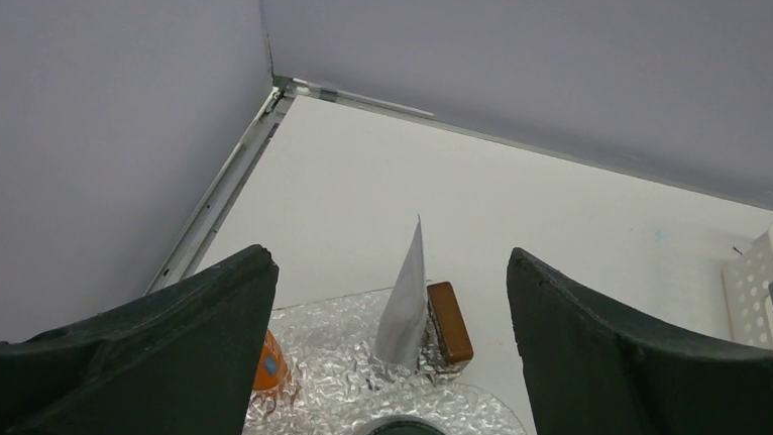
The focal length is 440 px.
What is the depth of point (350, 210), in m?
0.453
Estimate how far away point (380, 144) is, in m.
0.507
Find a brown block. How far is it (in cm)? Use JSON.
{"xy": [450, 322], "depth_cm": 31.4}
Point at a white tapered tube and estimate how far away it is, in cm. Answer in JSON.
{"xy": [408, 300], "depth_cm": 25.4}
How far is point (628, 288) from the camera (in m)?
0.429
